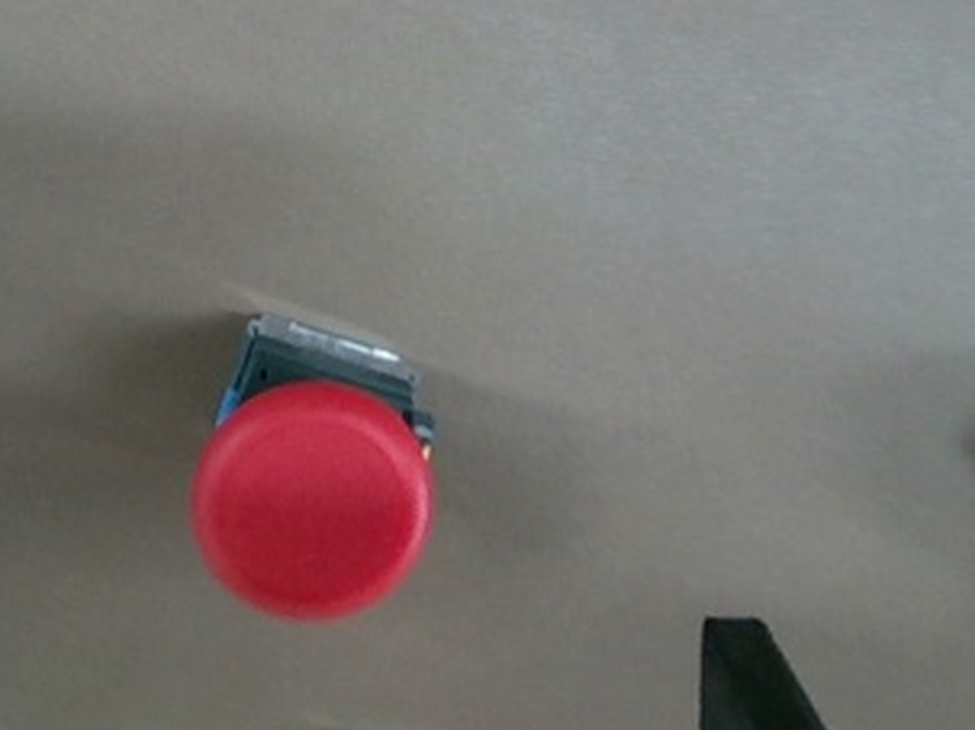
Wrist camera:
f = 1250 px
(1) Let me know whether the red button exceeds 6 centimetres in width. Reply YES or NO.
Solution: NO
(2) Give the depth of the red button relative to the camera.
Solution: 19.5 centimetres
